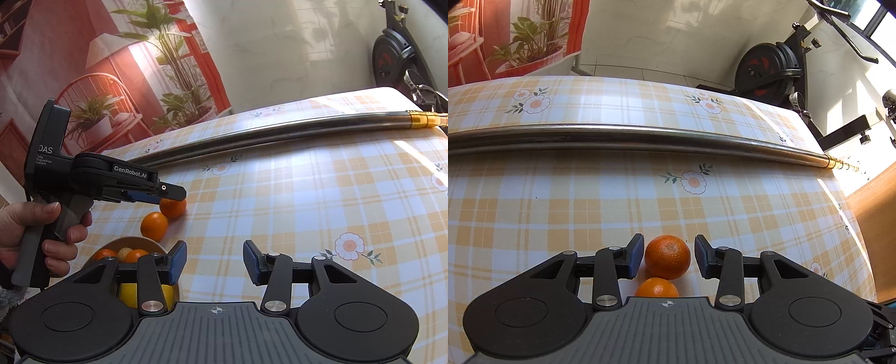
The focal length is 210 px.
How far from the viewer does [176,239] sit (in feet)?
0.87

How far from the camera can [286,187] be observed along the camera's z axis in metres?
0.25

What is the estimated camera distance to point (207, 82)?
102.6 cm

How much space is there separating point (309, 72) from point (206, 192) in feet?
4.13

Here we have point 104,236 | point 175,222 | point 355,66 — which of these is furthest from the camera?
point 355,66

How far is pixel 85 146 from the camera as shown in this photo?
2.856ft

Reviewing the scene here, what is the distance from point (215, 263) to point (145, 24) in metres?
1.08

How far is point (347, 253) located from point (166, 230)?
0.710 ft

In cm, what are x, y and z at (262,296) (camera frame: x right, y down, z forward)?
(4.4, 9.2, 17.4)

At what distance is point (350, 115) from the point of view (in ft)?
0.81

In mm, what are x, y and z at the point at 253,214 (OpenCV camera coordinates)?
(46, 20, 243)

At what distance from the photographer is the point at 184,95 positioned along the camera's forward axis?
39.81 inches

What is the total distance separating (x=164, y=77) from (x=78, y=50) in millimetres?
468

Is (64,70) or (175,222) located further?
(64,70)

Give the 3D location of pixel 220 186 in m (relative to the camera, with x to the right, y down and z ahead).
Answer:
(0.009, -0.015, 0.298)

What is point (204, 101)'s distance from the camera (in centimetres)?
107.6

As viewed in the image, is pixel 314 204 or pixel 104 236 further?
pixel 104 236

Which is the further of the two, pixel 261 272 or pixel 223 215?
pixel 223 215

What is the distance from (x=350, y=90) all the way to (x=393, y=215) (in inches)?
53.80

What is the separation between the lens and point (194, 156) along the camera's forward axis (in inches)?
14.37

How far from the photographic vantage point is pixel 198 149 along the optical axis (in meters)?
0.35

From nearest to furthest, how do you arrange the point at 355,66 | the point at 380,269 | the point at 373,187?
1. the point at 380,269
2. the point at 373,187
3. the point at 355,66

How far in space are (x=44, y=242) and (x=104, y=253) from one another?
10.1 centimetres
